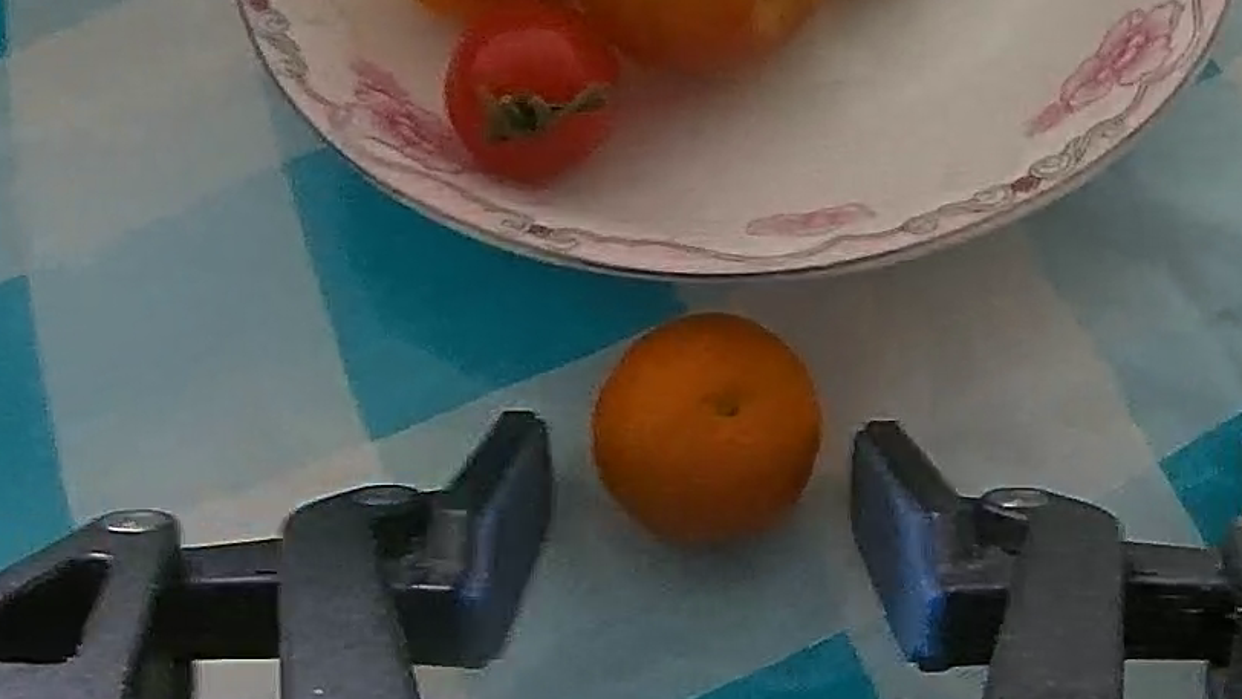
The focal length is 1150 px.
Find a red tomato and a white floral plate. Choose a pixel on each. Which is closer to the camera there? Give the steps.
Red tomato: at (528, 71), depth ≈ 16.5 cm
White floral plate: at (944, 98), depth ≈ 19.5 cm
Depths: 16.5 < 19.5
Answer: red tomato
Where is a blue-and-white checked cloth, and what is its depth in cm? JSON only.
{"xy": [19, 263], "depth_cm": 19.1}
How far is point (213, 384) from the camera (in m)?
0.181
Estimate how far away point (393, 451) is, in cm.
17.5
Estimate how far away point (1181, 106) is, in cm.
20.1
